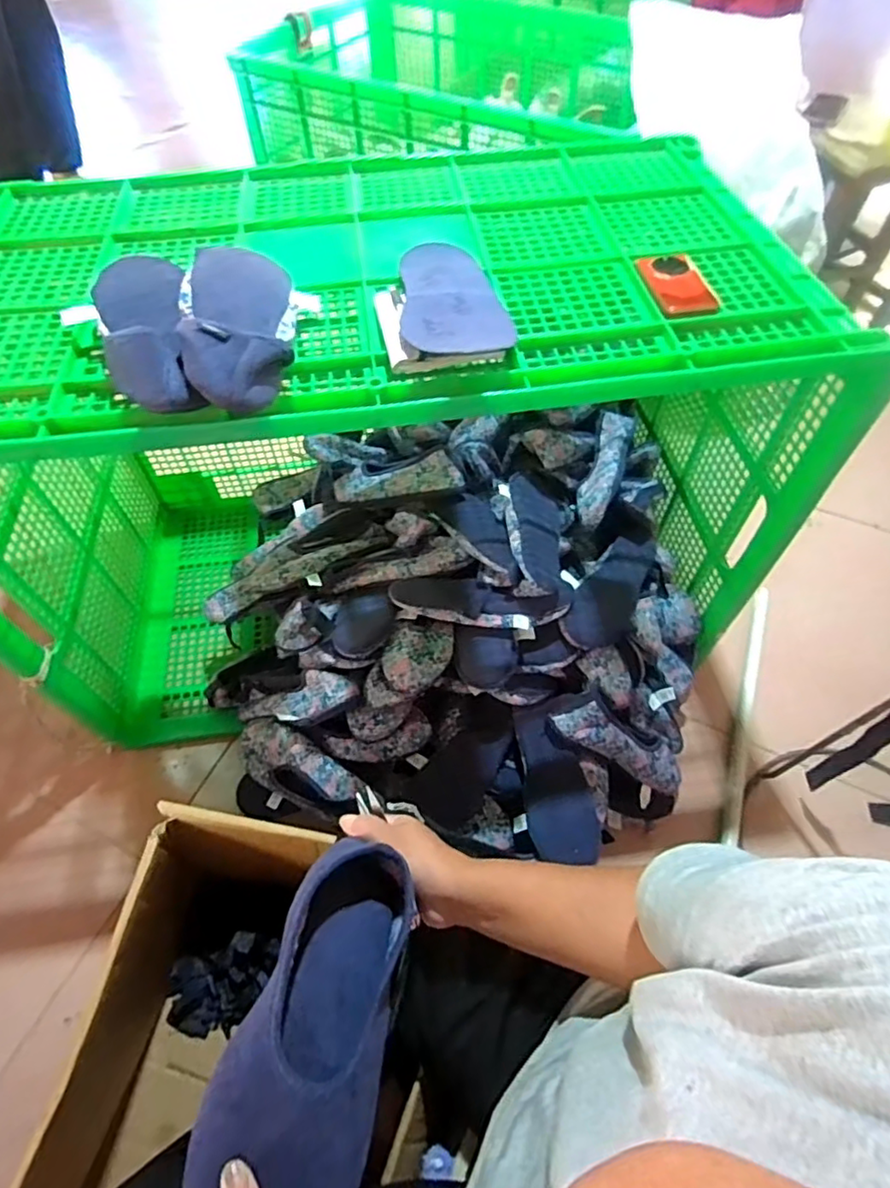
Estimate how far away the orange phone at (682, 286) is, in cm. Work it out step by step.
Edges: (636, 261), (719, 309)
Physical size parallel to the image plane ≈ 10.3 cm
Size in the image = √((719 - 636)² + (309 - 261)²) = 96 px
Focal length ≈ 610 px
Distance = focal length · physical size / size in the image = 610 · 10.3 / 96 = 65.4 cm
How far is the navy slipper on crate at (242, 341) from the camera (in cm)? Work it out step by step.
Edges: (235, 247), (236, 415)
Physical size parallel to the image plane ≈ 15.7 cm
Size in the image = √((236 - 235)² + (415 - 247)²) = 168 px
Distance = focal length · physical size / size in the image = 610 · 15.7 / 168 = 57.0 cm
